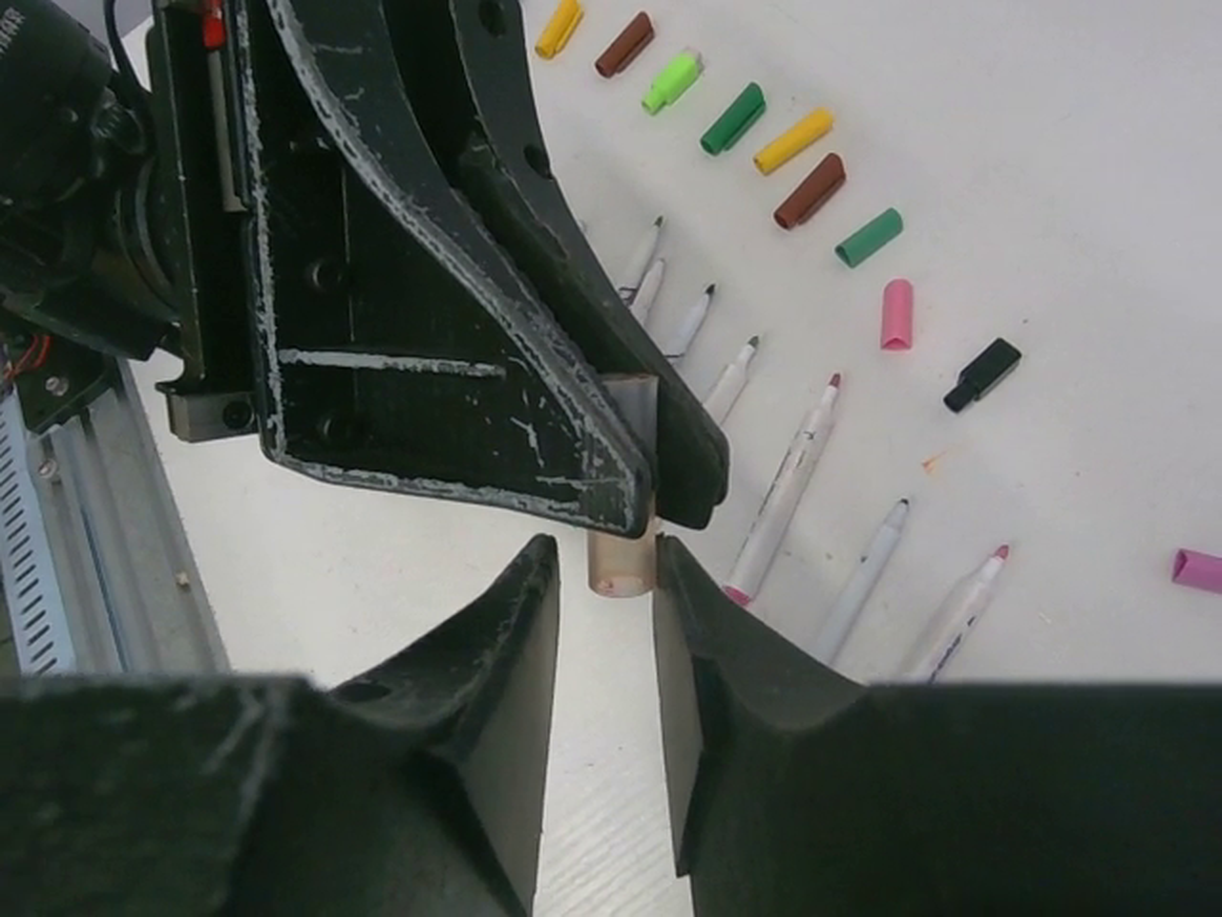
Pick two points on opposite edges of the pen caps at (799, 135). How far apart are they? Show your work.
Real size ≈ 4.5 cm
Opposite edges: (757, 167), (831, 113)
Size in pixels = √((831 − 757)² + (167 − 113)²) = 92 px
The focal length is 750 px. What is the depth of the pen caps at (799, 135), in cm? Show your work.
Distance from the camera = focal length × real size / size in pixels = 750 × 4.5 / 92 = 36.7 cm
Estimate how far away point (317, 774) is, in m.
0.039
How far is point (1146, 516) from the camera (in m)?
0.278
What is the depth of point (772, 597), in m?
0.310
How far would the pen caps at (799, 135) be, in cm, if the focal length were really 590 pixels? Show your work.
Distance from the camera = focal length × real size / size in pixels = 590 × 4.5 / 92 = 28.9 cm
